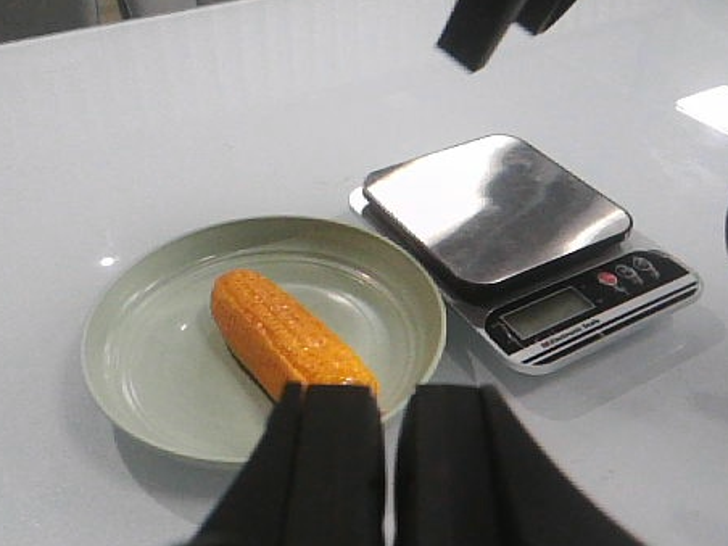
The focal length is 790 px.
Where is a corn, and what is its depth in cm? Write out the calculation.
Position in the image: (289, 335)
Opposite edges: (254, 379), (316, 318)
Apparent size = √((316 - 254)² + (379 - 318)²) = 87 px
Real size ≈ 4.5 cm
Depth = focal length × real size / apparent size = 790 × 4.5 / 87 = 40.9 cm
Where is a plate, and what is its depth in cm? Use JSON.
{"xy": [155, 355], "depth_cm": 43.7}
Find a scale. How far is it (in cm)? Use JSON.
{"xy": [503, 211], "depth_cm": 50.6}
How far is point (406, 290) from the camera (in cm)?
47.2
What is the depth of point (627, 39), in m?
0.83
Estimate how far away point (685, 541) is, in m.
0.36
